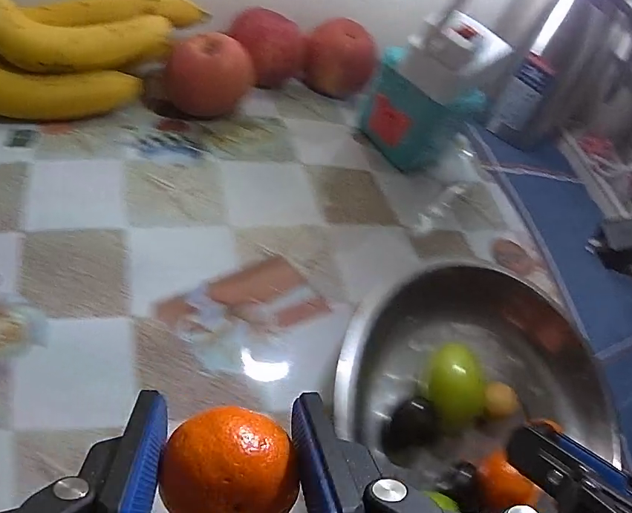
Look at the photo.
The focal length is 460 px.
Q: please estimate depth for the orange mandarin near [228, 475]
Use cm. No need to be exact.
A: 9 centimetres
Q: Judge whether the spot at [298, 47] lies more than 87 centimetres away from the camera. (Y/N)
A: N
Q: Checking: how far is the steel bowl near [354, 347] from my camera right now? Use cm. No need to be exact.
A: 24 centimetres
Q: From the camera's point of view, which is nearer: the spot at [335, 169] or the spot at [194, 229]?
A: the spot at [194, 229]
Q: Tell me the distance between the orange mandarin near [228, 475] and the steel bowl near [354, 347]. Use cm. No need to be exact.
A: 15 centimetres
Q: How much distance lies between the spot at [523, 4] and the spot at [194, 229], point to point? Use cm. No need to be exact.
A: 47 centimetres
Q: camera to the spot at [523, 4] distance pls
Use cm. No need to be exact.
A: 45 centimetres
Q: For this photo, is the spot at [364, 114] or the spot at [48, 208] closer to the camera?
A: the spot at [48, 208]
